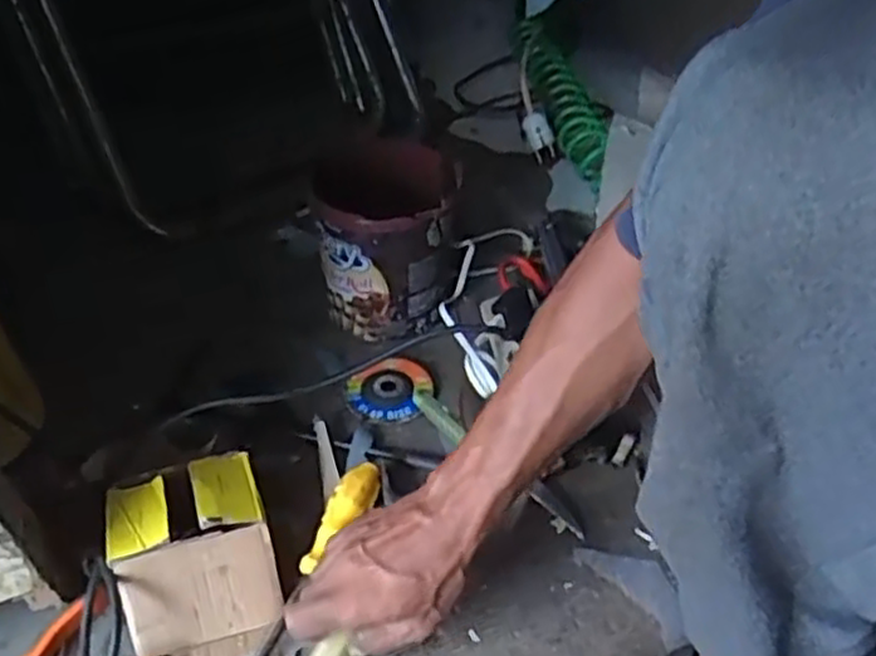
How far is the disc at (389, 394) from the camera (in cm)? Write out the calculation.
Endpoints: (345, 390), (435, 390)
Actual size ≈ 8.6 cm
Size in the image = 435 - 345 = 90 px
Focal length ≈ 810 px
Depth = focal length * actual size / size in the image = 810 * 8.6 / 90 = 77.4 cm
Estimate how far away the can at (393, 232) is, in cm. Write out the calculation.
Endpoints: (379, 138), (379, 340)
Actual size ≈ 20.7 cm
Size in the image = 340 - 138 = 202 px
Depth = focal length * actual size / size in the image = 810 * 20.7 / 202 = 83.0 cm
